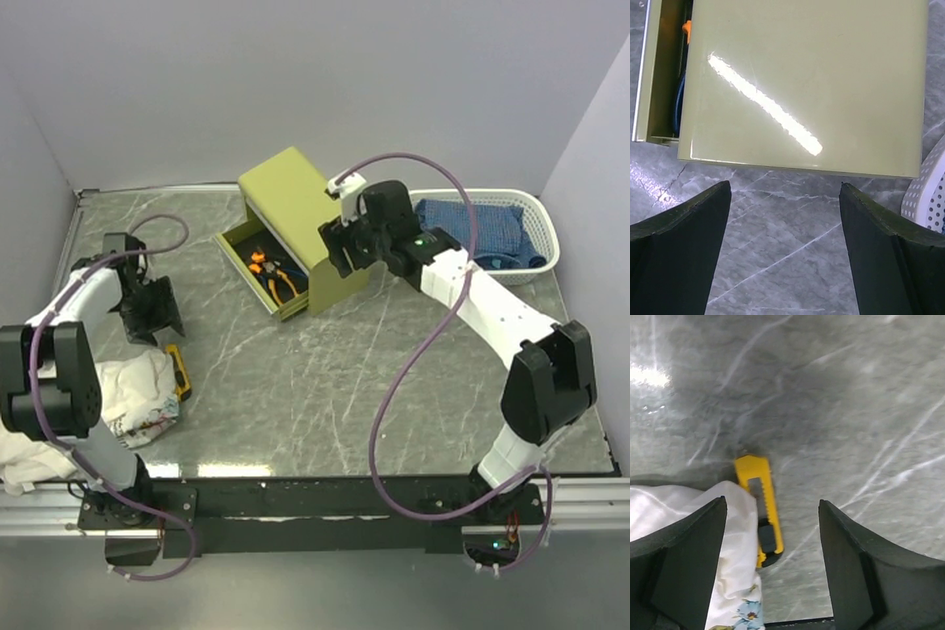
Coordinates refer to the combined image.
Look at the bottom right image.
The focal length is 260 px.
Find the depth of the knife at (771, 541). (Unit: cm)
about 22.0 centimetres
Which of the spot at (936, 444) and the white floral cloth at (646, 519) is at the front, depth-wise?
the white floral cloth at (646, 519)
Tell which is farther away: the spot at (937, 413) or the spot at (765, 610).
the spot at (765, 610)
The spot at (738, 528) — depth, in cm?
about 17.7 centimetres
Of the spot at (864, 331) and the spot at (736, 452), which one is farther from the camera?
the spot at (736, 452)
